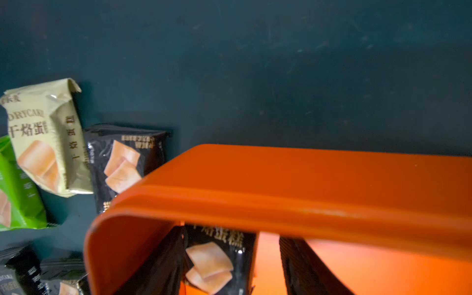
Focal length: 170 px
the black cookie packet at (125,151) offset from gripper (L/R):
left by 62 mm
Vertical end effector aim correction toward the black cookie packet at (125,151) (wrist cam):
up
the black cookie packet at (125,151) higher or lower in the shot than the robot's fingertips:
higher
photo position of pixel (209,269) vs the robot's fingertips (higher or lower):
lower
